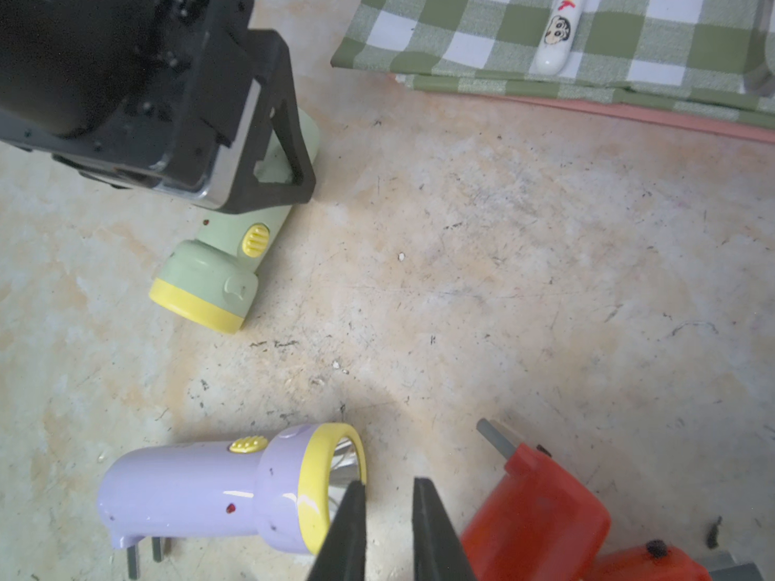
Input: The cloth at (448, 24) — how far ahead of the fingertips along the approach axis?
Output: ~18.0 centimeters.
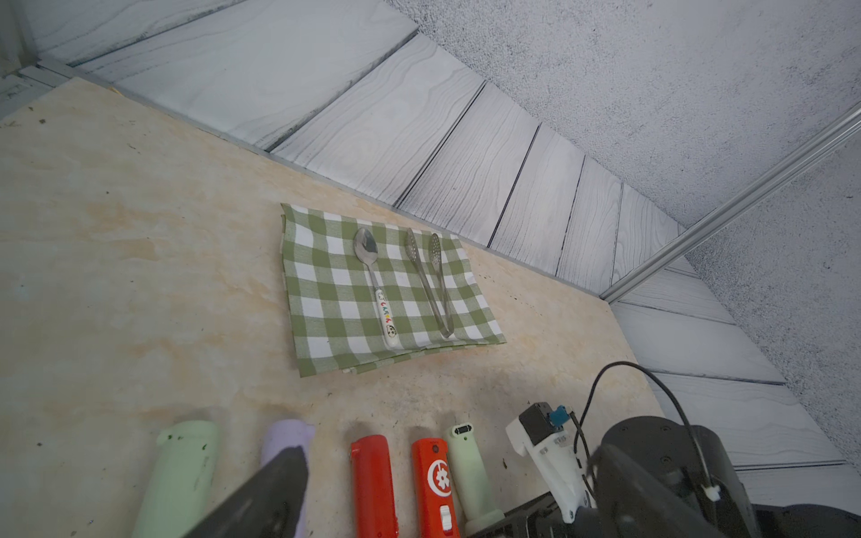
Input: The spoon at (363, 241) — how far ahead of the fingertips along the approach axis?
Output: ~35.6 centimeters.
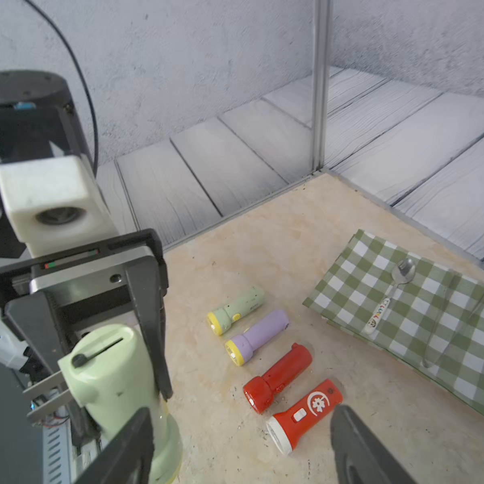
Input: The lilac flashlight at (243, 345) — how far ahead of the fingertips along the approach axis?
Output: ~28.5 centimeters.
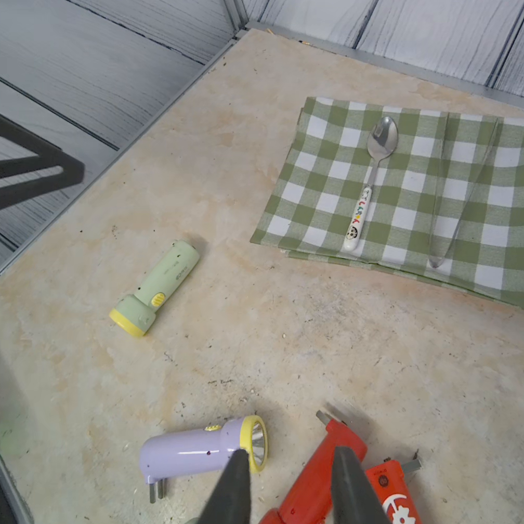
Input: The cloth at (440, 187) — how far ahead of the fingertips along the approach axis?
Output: ~33.1 centimeters.
